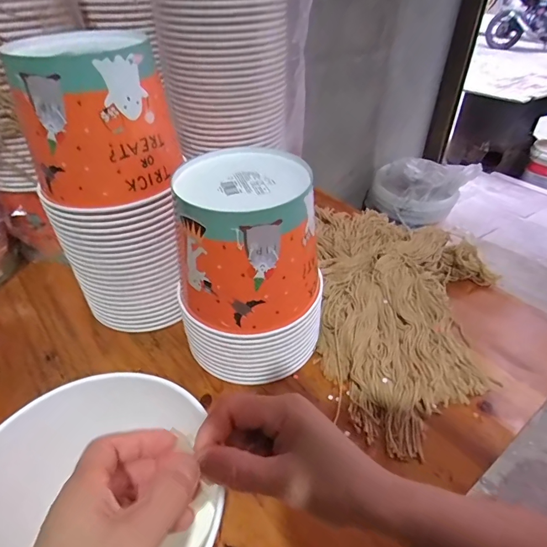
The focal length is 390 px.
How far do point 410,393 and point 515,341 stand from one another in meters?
0.181

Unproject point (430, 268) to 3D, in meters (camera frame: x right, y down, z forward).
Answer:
(0.219, -0.007, 0.540)

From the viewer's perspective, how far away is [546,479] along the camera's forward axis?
102.6 cm

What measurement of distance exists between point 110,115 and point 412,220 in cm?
123.1

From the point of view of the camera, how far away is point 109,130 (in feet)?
1.157

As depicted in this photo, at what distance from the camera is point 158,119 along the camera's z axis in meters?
0.387

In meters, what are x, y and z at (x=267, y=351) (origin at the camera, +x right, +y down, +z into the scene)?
(-0.007, 0.088, 0.441)

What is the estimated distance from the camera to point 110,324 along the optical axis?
1.656 feet

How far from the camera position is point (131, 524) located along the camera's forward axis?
176 millimetres

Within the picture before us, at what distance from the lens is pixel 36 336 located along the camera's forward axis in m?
0.491

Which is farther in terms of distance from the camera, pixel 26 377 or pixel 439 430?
pixel 26 377

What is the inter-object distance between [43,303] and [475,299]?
1.960 ft

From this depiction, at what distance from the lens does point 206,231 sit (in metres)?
0.328

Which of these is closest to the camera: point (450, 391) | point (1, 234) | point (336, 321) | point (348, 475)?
point (348, 475)

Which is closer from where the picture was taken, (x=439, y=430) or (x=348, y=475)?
(x=348, y=475)

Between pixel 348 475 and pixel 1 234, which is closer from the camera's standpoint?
pixel 348 475

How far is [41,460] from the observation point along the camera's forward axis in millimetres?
265

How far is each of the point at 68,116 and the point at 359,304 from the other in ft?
1.191

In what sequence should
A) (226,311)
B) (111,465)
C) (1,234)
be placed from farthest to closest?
(1,234) > (226,311) > (111,465)

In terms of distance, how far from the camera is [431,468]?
36.4 centimetres

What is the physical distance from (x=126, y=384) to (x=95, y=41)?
0.347 m

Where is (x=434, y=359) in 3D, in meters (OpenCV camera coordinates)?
(0.180, 0.096, 0.433)

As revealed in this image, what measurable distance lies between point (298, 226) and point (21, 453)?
0.266 metres
